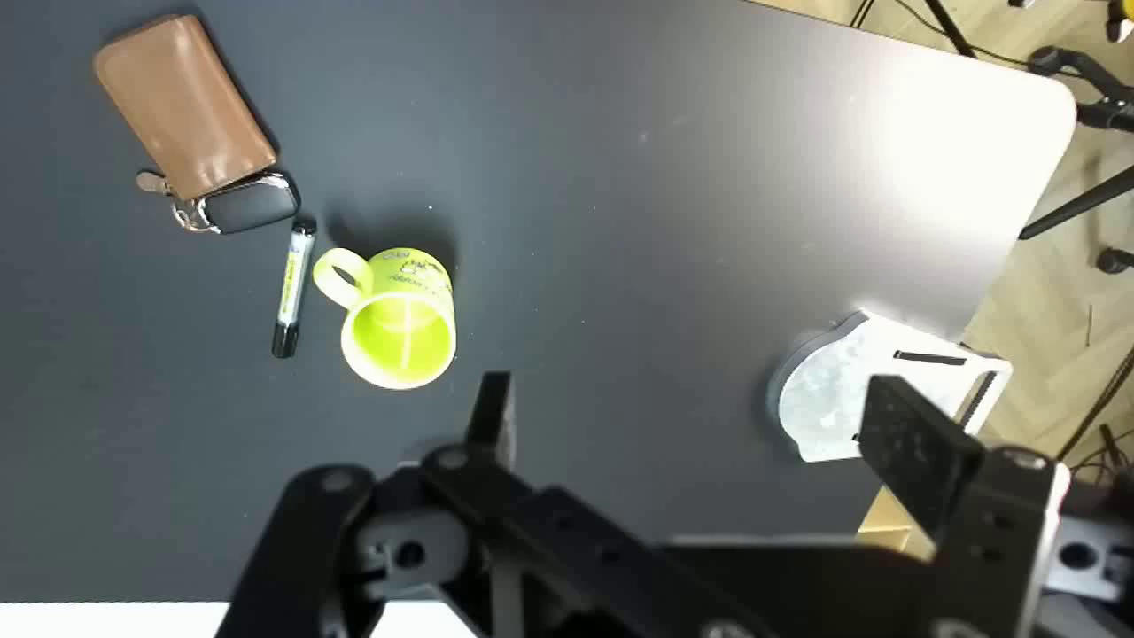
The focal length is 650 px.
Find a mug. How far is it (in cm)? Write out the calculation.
Pixel: (400, 326)
Edges: (384, 250), (384, 387)
Size in pixels = 387 - 250 = 137 px
True size ≈ 11.7 cm
Distance = focal length * true size / size in pixels = 650 * 11.7 / 137 = 55.5 cm
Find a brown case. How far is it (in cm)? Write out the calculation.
Pixel: (159, 69)
Edges: (137, 134), (230, 80)
Size in pixels = sqrt((230 - 137)^2 + (134 - 80)^2) = 108 px
True size ≈ 7.7 cm
Distance = focal length * true size / size in pixels = 650 * 7.7 / 108 = 46.3 cm
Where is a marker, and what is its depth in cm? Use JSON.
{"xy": [285, 338], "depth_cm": 57.2}
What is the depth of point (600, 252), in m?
0.609
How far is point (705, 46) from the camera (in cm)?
54.0
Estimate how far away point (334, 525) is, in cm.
9.6
